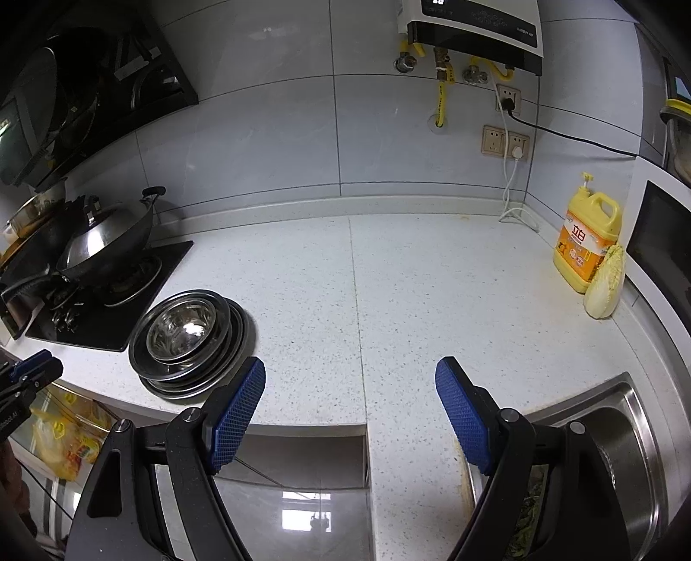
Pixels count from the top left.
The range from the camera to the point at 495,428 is 6.5 centimeters.
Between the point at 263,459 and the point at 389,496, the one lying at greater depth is the point at 263,459.
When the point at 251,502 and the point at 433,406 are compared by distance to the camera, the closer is the point at 433,406.
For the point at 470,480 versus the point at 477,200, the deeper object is the point at 477,200.
